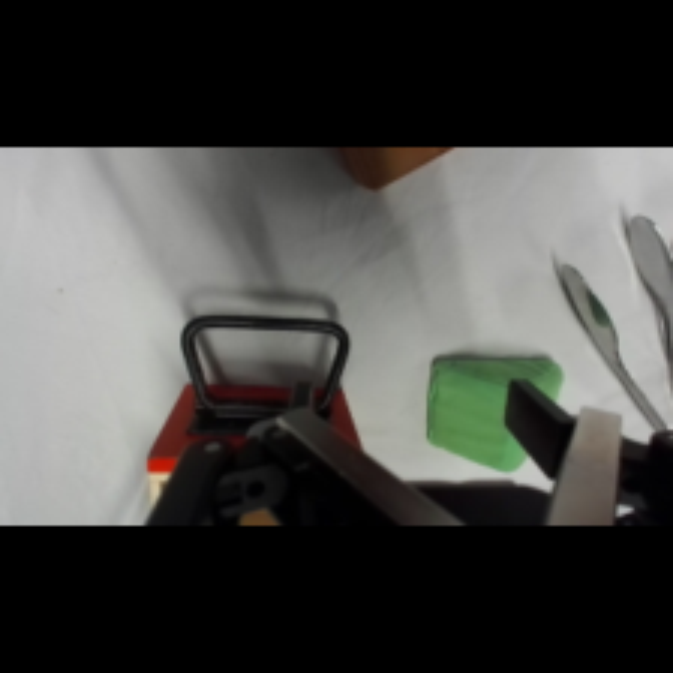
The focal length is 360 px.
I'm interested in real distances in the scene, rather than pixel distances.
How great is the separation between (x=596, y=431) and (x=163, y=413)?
271 millimetres

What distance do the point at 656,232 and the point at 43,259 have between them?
0.400m

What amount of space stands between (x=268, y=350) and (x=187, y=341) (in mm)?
62

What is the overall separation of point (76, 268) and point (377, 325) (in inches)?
7.81

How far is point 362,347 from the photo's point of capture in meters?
0.272

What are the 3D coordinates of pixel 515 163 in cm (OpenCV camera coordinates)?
(11.3, -11.3, 23.1)

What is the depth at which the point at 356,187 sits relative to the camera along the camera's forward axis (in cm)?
22.6

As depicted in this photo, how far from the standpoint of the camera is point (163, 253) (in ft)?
0.749

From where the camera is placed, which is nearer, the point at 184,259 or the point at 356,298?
the point at 184,259

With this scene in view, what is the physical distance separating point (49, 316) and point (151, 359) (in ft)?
0.216

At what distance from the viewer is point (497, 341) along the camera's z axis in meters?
0.284

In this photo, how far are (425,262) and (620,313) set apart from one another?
17.0cm

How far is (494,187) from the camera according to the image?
0.235 meters

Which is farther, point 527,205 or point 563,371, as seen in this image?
point 563,371

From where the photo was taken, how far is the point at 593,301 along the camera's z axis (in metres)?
0.274

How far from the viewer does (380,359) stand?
279 mm

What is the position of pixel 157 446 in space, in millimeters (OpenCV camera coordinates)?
(-98, 58, 198)

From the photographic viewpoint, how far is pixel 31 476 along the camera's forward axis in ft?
0.938

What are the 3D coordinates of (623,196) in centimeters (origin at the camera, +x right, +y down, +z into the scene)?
(19.5, -9.9, 24.8)

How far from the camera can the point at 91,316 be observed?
23.9 cm

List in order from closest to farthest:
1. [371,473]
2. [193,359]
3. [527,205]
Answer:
[371,473], [193,359], [527,205]

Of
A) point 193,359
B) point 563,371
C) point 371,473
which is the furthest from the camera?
point 563,371

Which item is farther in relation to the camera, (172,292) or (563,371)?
(563,371)
